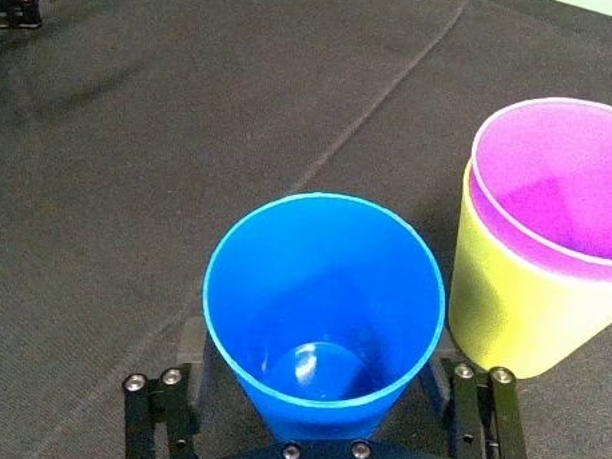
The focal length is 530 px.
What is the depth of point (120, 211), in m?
0.27
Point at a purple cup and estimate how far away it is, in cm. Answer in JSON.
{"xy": [584, 188], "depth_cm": 18.1}
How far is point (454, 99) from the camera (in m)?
0.31
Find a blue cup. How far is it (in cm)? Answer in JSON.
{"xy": [322, 288], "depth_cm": 18.1}
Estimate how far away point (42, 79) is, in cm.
34.7
